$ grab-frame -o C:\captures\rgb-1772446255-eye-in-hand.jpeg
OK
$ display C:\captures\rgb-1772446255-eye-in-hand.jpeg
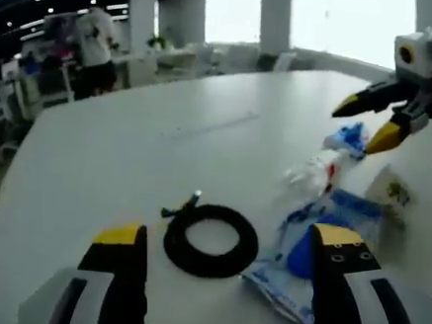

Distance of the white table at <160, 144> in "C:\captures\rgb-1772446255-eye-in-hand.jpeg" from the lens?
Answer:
About 45.1 cm.
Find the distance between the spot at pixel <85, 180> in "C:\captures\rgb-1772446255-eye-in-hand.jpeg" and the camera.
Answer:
About 33.6 cm.
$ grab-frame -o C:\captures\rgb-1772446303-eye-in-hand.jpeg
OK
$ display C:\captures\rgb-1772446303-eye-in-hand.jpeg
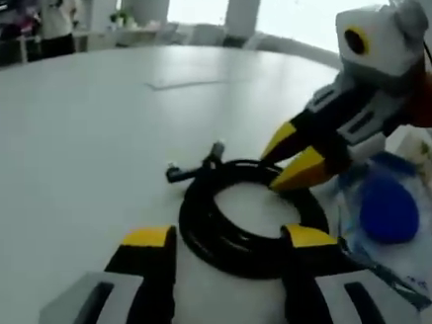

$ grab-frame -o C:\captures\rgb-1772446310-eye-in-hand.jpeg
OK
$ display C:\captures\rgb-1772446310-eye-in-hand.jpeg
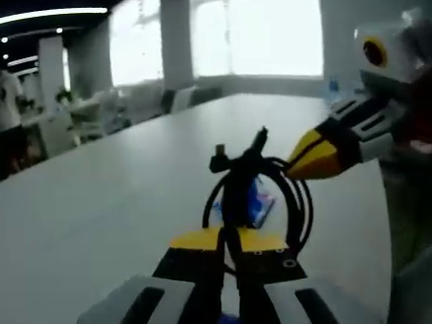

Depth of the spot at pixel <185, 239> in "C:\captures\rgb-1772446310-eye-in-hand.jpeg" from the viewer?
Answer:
About 10.0 cm.
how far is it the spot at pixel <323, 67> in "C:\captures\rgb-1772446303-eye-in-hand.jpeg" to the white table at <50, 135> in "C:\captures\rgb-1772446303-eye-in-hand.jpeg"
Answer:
About 168.7 cm.
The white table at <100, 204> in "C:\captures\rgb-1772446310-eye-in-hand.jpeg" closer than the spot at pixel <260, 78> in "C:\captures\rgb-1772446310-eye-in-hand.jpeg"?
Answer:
Yes.
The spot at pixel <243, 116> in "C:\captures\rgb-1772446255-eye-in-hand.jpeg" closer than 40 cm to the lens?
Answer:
No.
